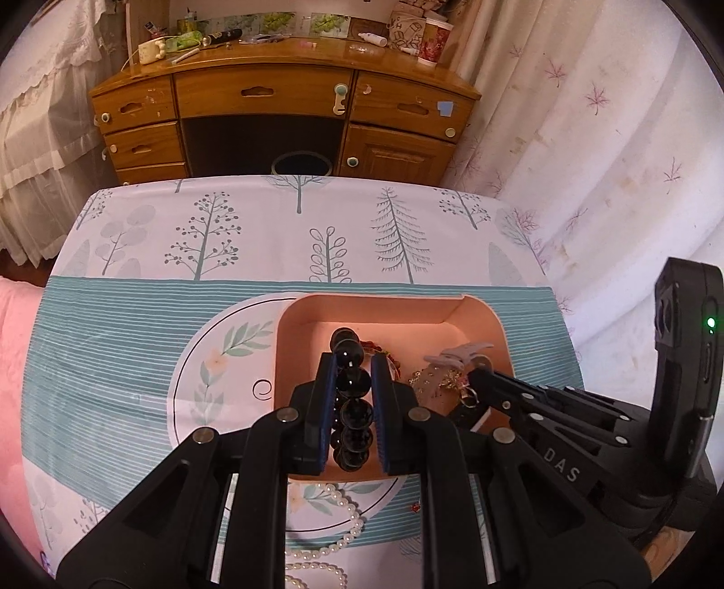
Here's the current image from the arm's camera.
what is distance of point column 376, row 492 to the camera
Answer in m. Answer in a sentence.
Point column 376, row 492 sits 0.167 m from the camera.
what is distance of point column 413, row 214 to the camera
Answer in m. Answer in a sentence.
Point column 413, row 214 sits 0.329 m from the camera.
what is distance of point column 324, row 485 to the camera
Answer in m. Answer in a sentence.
Point column 324, row 485 sits 0.164 m from the camera.
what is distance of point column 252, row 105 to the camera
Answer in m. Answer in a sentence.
Point column 252, row 105 sits 0.599 m from the camera.
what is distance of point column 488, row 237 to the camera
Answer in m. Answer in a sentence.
Point column 488, row 237 sits 0.337 m from the camera.
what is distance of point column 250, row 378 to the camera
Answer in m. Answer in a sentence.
Point column 250, row 378 sits 0.199 m from the camera.
